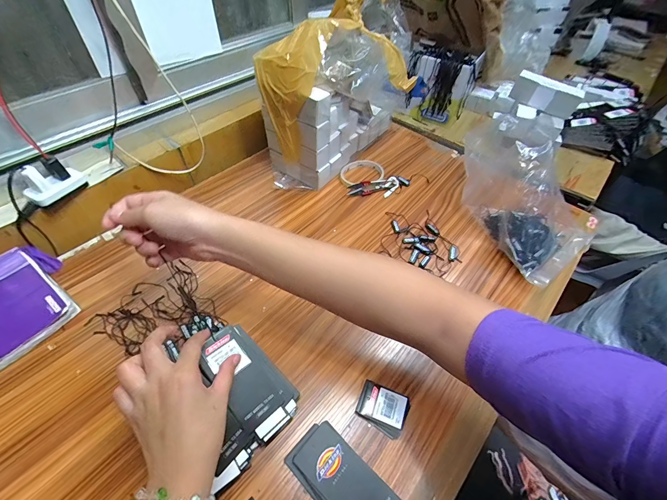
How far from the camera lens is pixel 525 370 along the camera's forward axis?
8.59 inches

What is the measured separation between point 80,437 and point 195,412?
196 millimetres

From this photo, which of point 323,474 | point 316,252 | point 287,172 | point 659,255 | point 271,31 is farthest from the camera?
point 659,255

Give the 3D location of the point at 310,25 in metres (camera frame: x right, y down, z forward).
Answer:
(-0.033, -0.327, 0.449)

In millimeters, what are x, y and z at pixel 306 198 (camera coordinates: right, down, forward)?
(-52, -101, 597)

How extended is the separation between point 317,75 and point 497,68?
1.803ft

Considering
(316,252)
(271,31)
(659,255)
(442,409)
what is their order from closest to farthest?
(316,252), (442,409), (271,31), (659,255)

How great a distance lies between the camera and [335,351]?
1.336 feet

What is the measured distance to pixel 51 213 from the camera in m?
0.463

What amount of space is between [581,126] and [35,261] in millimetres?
1036

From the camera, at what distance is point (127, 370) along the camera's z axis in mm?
277

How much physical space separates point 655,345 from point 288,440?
69.0 cm

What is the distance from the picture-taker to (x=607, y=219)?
906 mm

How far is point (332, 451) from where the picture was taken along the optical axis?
1.074ft

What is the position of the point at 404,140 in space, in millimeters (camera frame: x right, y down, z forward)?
(163, -252, 707)

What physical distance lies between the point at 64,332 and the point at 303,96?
0.473 meters

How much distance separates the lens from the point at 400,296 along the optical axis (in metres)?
0.276

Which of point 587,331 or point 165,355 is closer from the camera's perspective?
point 165,355

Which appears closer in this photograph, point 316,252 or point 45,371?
point 316,252

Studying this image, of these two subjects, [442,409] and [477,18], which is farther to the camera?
[477,18]

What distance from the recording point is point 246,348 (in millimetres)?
355

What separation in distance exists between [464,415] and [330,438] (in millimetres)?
154

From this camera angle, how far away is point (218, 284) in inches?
18.05
